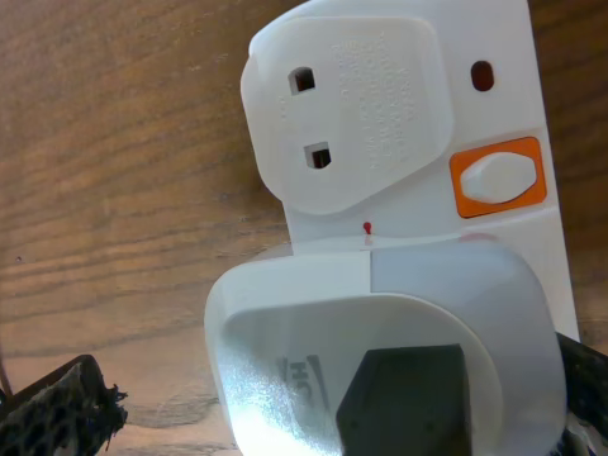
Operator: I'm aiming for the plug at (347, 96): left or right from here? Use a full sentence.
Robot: Measured against the claw, the plug at (347, 96) lies right.
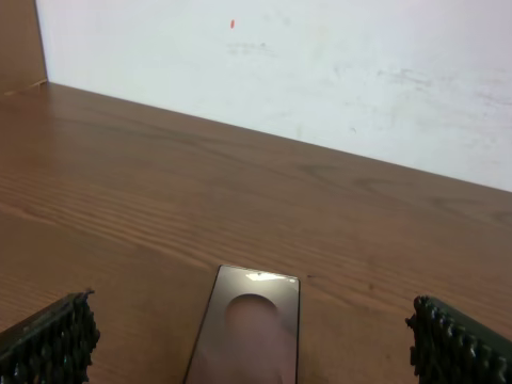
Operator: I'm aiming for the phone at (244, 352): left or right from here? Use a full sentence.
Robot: Measured against the claw, the phone at (244, 352) lies left.
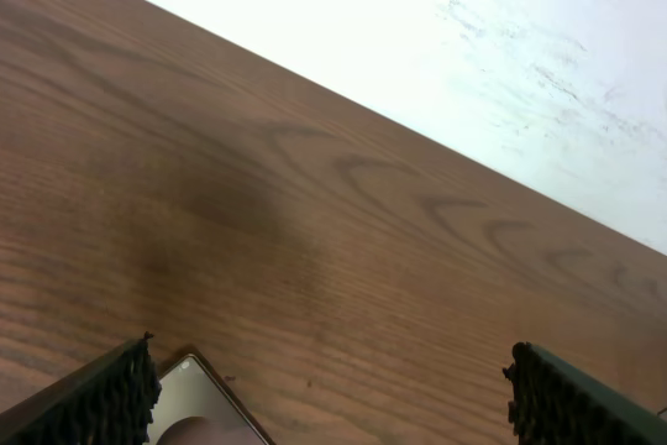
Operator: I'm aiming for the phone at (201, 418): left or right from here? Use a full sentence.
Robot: Measured against the claw, the phone at (201, 418) lies left.
